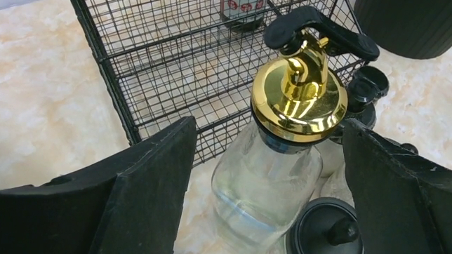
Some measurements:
[request] fingertips—the black cap near (322, 234) distance? Report lengths in millimeters. Format: JSON
[reply] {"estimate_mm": 123}
